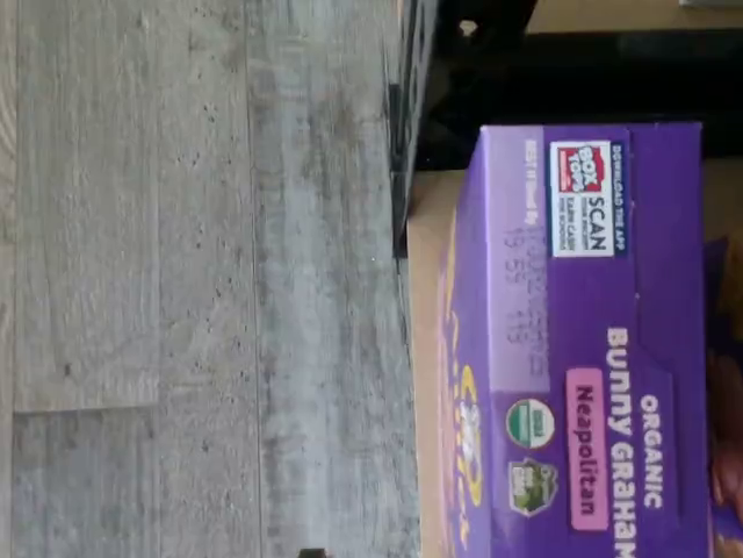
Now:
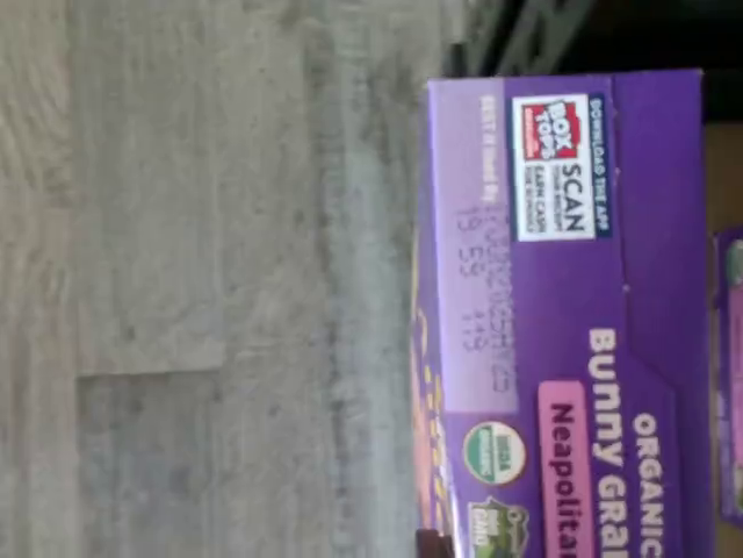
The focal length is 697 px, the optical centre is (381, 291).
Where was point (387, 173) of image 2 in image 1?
[326, 209]
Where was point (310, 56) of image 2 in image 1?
[253, 95]
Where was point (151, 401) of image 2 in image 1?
[84, 436]
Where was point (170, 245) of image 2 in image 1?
[108, 280]
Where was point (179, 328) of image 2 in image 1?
[114, 362]
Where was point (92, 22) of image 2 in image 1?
[41, 63]
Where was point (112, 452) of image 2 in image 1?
[43, 488]
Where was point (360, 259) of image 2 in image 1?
[298, 294]
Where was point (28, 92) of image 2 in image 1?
out of view
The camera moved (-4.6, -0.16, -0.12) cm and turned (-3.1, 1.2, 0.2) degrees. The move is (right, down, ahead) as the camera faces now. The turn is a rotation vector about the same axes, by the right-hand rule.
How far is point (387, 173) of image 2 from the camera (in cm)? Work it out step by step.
In image 1: (326, 209)
Lens distortion: small
With the camera's turn undone = (326, 209) rotated by (3.1, -1.2, -0.2) degrees = (310, 171)
Parallax in x = 310 - 387 = -77 px
Pixels from centre = 310 - 381 = -71 px
Depth = (focal length * move right - pixels from centre * move ahead) / parallax = (697 * (-4.6) - (-71) * (-0.12)) / (-77) = (-3206.2 - 8.52) / (-77) = -3214.72 / (-77) = 41.7 cm
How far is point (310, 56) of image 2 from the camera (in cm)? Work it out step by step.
In image 1: (253, 95)
Lens distortion: small
With the camera's turn undone = (253, 95) rotated by (3.1, -1.2, -0.2) degrees = (235, 53)
Parallax in x = 235 - 310 = -75 px
Pixels from centre = 235 - 381 = -146 px
Depth = (focal length * move right - pixels from centre * move ahead) / parallax = (697 * (-4.6) - (-146) * (-0.12)) / (-75) = (-3206.2 - 17.52) / (-75) = -3223.72 / (-75) = 43.0 cm
